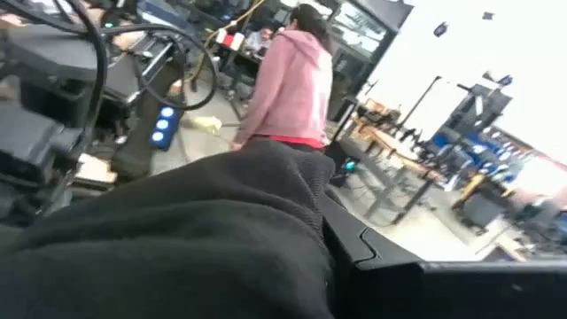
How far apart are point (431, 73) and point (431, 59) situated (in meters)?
0.16

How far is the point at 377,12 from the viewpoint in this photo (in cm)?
360.6

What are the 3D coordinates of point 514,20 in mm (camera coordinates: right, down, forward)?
(2462, -1477, 3029)

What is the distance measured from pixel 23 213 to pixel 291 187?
0.22 m

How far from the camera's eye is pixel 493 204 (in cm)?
345.3

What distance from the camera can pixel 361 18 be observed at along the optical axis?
3.66 m

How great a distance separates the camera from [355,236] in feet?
0.23

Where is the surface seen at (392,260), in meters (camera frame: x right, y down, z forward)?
(0.023, 0.021, 0.060)

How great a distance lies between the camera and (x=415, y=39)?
353.0 cm

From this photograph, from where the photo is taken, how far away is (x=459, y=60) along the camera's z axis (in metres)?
3.38

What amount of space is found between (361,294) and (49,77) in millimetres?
256

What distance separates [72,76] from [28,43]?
0.100 feet

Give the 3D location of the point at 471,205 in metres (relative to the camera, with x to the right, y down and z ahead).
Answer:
(2.357, 0.562, 3.559)

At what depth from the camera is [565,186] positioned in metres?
3.13

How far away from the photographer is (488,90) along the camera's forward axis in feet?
10.90

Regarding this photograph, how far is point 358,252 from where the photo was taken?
0.207ft
